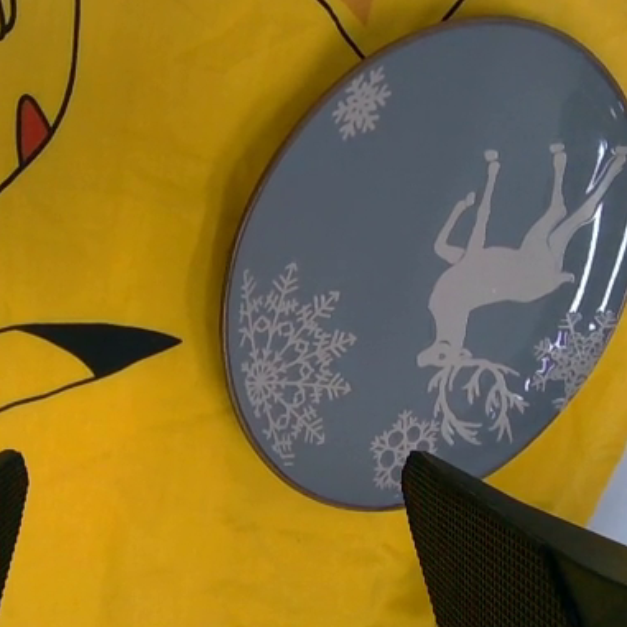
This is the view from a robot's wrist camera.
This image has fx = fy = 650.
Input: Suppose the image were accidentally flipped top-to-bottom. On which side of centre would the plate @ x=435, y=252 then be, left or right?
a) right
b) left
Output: a) right
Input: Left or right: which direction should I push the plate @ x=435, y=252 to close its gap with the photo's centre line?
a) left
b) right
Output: a) left
